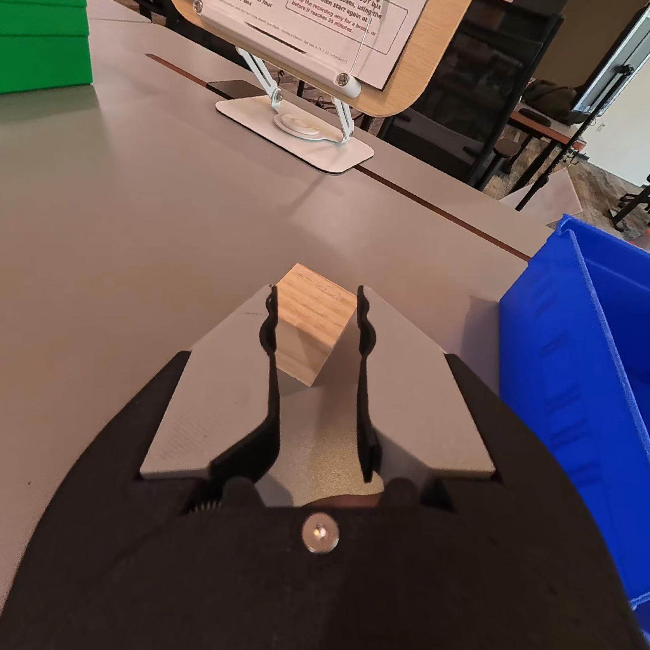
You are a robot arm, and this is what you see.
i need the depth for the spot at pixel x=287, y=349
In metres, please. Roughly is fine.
0.19 metres from the camera.
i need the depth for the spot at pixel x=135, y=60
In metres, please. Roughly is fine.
0.49 metres from the camera.
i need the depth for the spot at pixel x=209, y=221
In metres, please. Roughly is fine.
0.29 metres from the camera.
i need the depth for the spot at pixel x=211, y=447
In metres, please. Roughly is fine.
0.07 metres from the camera.
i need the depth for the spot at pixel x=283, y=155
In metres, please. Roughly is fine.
0.43 metres from the camera.
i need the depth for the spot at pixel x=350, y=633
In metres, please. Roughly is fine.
0.04 metres from the camera.
